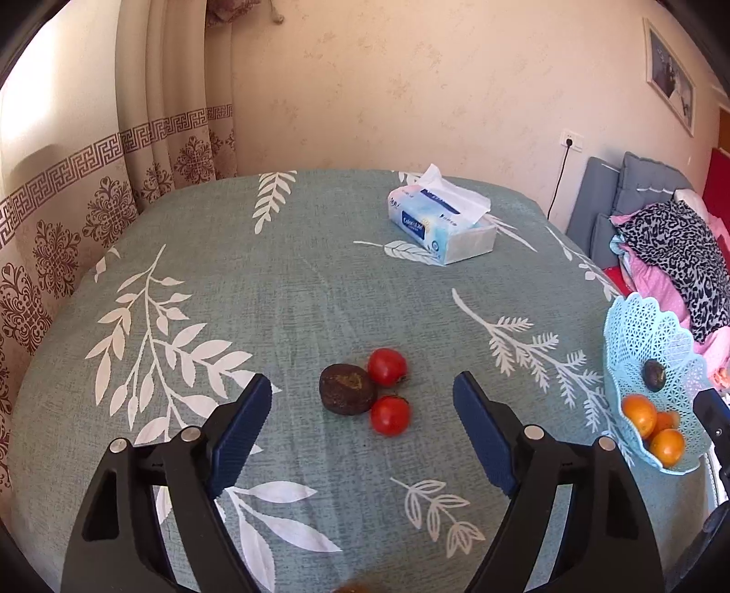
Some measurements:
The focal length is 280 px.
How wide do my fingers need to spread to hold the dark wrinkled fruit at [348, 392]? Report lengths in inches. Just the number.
1.5

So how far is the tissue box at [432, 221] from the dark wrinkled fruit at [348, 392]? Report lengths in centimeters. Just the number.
21.9

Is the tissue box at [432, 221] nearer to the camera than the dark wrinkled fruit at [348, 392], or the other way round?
dark wrinkled fruit

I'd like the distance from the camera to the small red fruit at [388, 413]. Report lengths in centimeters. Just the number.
16.8

